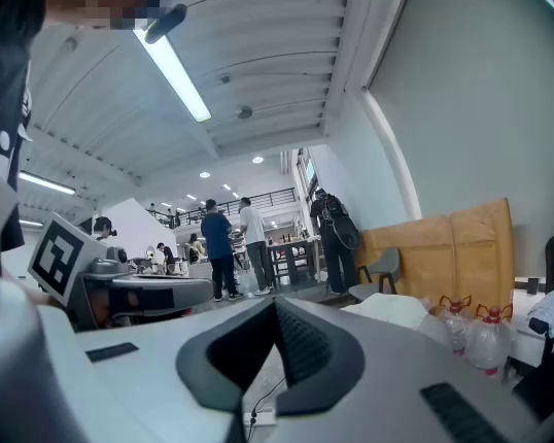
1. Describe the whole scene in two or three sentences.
The camera looks across a big room with a high white ceiling, long bright lights and a railed upper level at the back. Several people are standing around in the middle of the room, and a grey chair stands near a tan wooden panel on the right. Dark gripper parts fill the lower centre, with clear plastic containers with red tops off to the right.
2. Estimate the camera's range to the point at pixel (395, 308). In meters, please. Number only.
0.79
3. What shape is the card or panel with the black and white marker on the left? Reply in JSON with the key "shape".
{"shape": "square"}
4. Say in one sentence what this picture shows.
A low, wide-angle view from a gripper shows a large bright indoor space with several people standing in the background.
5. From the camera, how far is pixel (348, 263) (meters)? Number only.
2.02
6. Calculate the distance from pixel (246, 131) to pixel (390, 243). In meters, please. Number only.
2.57
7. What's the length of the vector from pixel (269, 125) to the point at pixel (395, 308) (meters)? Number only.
2.75
